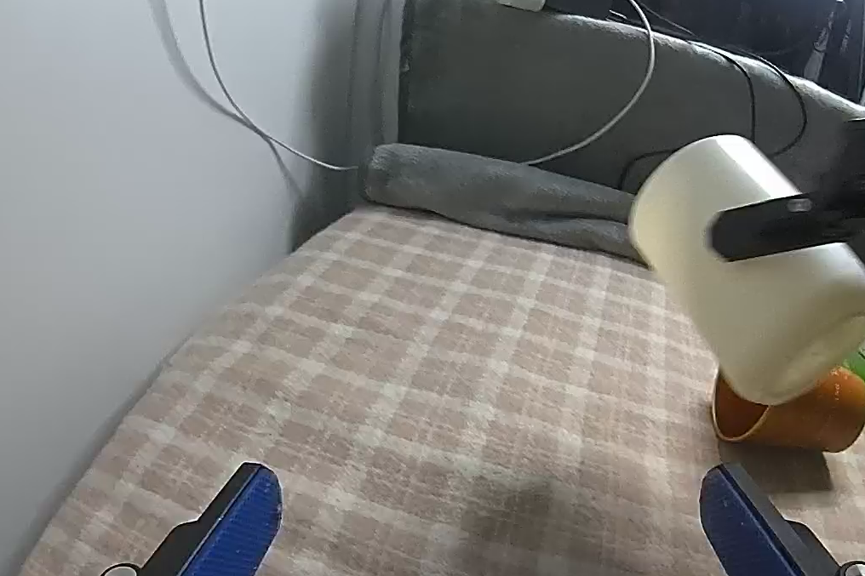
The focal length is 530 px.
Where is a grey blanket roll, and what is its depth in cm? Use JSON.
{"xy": [470, 189], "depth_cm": 43.4}
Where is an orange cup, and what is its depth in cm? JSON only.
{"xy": [830, 415], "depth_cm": 24.3}
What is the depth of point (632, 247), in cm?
43.0
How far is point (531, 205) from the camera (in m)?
0.436
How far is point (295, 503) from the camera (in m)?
0.202
